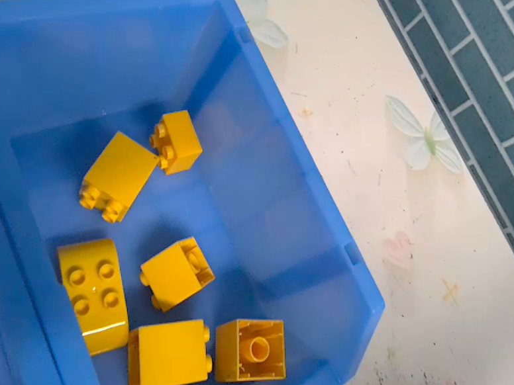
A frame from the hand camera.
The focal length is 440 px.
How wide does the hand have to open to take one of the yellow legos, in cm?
4.0 cm
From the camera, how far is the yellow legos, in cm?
28.2 cm
